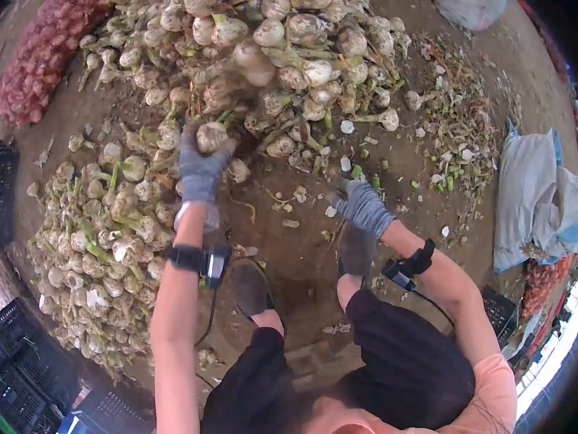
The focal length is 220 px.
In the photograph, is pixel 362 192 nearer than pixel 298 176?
Yes

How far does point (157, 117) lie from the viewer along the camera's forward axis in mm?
416

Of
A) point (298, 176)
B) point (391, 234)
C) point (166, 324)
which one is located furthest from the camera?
point (298, 176)

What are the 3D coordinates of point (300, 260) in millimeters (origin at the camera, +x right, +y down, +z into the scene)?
(28, 105, 533)

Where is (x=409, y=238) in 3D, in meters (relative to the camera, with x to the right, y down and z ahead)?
(0.201, 0.034, 0.330)

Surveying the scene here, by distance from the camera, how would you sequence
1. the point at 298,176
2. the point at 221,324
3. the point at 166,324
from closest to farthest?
the point at 166,324 < the point at 298,176 < the point at 221,324

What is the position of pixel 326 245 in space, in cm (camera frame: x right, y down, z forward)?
(9.3, 6.8, 53.3)

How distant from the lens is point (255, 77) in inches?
11.90

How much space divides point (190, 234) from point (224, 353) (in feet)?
1.580

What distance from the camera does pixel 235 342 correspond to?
0.564 m

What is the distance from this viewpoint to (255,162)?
0.465m

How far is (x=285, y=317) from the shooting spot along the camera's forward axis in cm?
56.4

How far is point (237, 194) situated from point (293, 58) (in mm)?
311

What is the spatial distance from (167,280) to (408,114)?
0.619 m

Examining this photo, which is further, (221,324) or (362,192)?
(221,324)

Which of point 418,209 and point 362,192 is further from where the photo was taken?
point 418,209

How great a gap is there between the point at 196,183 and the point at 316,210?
28.6 centimetres

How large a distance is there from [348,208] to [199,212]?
0.240 m

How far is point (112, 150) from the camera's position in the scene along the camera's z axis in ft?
1.234

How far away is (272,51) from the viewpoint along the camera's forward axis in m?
0.247

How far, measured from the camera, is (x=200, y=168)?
308 mm

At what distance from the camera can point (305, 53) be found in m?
0.289

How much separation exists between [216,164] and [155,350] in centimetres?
29.4
